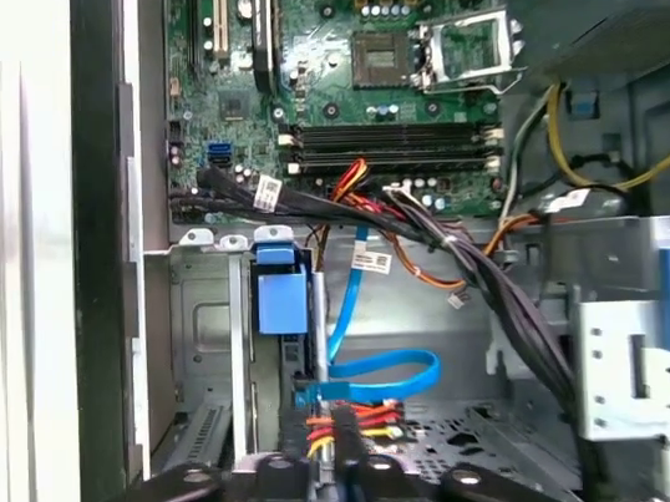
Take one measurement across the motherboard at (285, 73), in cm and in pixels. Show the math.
Physical size ≈ 22.1 cm
Endpoints: (168, 73), (473, 73)
Apparent size = 473 - 168 = 305 px
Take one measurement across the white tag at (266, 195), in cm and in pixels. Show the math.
Physical size ≈ 2.0 cm
Endpoints: (263, 209), (271, 177)
Apparent size = sqrt((271 - 263)^2 + (209 - 177)^2) = 33 px
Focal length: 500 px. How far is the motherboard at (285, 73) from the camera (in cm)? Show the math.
Distance = focal length * physical size / apparent size = 500 * 22.1 / 305 = 36.2 cm
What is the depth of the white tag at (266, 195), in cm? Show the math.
Distance = focal length * physical size / apparent size = 500 * 2.0 / 33 = 30.3 cm
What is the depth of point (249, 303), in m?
0.221
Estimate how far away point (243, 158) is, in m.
0.361
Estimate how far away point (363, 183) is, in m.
0.332
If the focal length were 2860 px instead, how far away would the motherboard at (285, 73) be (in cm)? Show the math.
Distance = focal length * physical size / apparent size = 2860 * 22.1 / 305 = 207.2 cm
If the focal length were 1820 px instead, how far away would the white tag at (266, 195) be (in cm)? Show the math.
Distance = focal length * physical size / apparent size = 1820 * 2.0 / 33 = 110.3 cm
